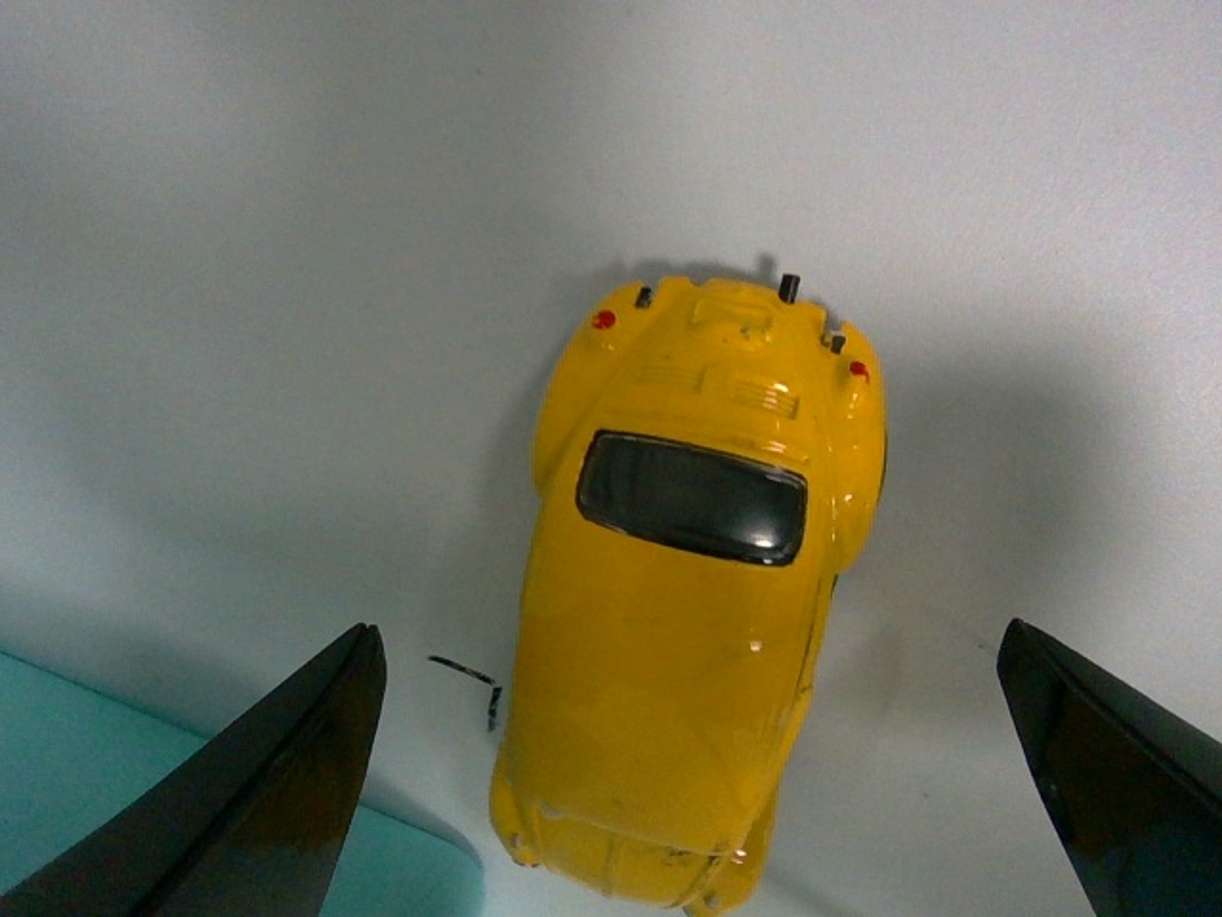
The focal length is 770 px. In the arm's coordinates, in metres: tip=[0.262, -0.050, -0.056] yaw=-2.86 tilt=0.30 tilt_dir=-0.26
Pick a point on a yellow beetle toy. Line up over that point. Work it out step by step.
Yellow beetle toy: pixel (690, 612)
Where the gripper would land: (677, 629)
Offset right in the picture ≈ 0.002 m
Offset up in the picture ≈ 0.012 m
Picture right, in the arm's axes = (cos(yaw), sin(yaw)) = (cos(-2.86), sin(-2.86)) = (-0.961, -0.278)
Picture up, in the arm's axes = (-sin(yaw), cos(yaw)) = (0.278, -0.961)
Move = offset right × picture right + offset up × picture up = 0.002 × (-0.961, -0.278) + 0.012 × (0.278, -0.961) = (0.001, -0.012) m
Target = tip + move = (0.262, -0.050) + (0.001, -0.012) = (0.263, -0.062) m
Length of the move = √(0.001² + (-0.012)²) = 0.012 m
Lined up before moving (within 0.02 m)? 0.012 < 0.02, so yes
